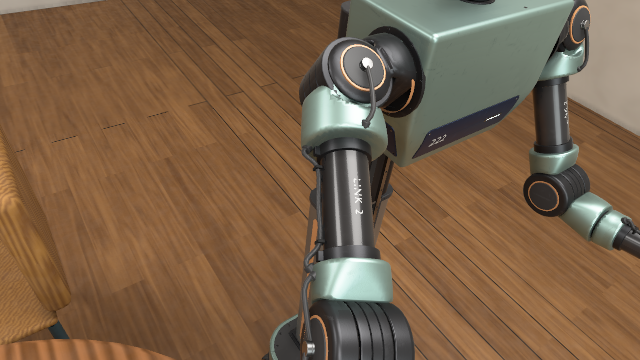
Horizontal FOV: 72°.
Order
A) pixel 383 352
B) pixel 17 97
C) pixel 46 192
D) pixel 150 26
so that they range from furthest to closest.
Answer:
pixel 150 26
pixel 17 97
pixel 46 192
pixel 383 352

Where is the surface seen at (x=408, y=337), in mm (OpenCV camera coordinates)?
(87, 155, 433)

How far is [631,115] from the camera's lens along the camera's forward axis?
321.4cm

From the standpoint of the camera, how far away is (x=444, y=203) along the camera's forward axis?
8.240ft

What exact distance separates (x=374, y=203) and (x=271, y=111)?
6.742 feet

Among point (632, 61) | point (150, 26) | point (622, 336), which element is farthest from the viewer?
point (150, 26)

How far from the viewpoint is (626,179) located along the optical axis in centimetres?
282.6

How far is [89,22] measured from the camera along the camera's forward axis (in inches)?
148.19

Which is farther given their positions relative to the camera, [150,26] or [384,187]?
[150,26]

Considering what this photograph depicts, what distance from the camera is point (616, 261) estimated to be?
7.563ft

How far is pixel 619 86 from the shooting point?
10.547 feet

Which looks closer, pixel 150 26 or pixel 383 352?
pixel 383 352

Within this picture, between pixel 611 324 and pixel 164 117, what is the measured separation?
2.73 m

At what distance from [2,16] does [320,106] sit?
4.36 meters

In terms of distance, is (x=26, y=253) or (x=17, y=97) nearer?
(x=26, y=253)

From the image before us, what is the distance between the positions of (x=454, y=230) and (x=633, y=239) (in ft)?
5.22

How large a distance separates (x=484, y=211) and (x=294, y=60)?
1964 millimetres

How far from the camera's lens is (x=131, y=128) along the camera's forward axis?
275.8 cm

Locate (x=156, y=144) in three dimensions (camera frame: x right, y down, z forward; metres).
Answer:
(-0.993, -0.216, 2.666)

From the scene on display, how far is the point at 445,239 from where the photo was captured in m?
2.31

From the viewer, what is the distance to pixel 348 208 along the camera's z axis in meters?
0.49

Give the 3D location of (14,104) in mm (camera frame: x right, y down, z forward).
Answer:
(-1971, -487, 2832)

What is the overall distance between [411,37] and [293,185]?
1980mm
